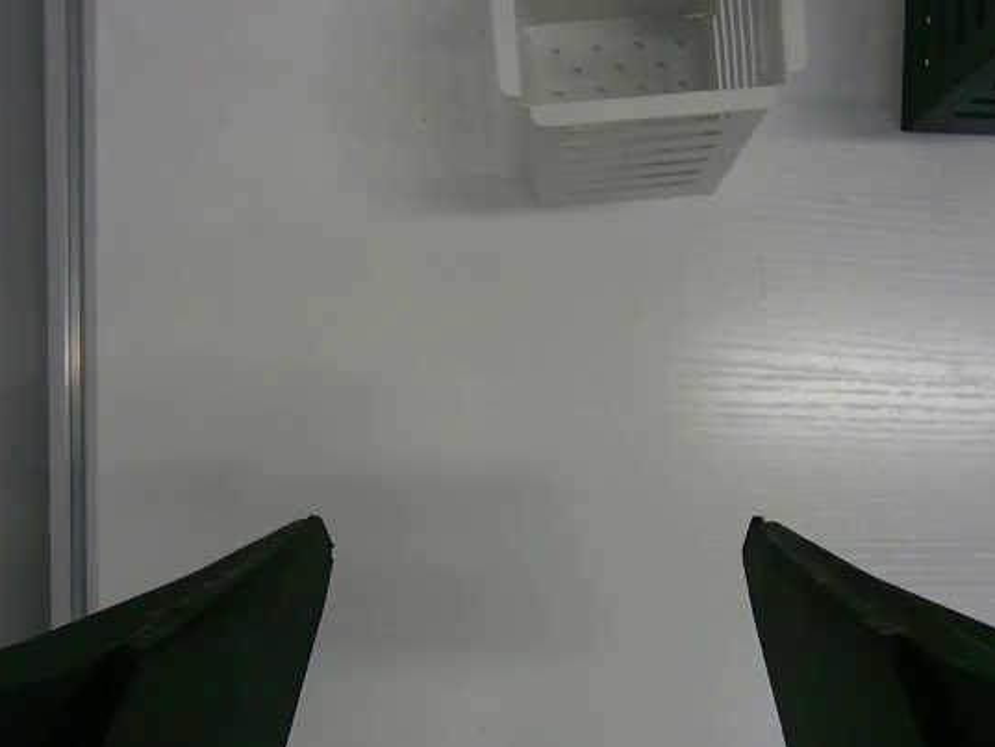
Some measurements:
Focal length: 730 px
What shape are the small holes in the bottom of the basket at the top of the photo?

The small holes are round.

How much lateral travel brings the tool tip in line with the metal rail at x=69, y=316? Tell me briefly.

Around 0.207 m to the left.

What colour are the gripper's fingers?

The gripper's fingers are black.

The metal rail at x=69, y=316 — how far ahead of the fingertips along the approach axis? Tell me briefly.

It's 0.163 m.

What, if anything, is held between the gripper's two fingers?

Nothing is held between the gripper's fingers.

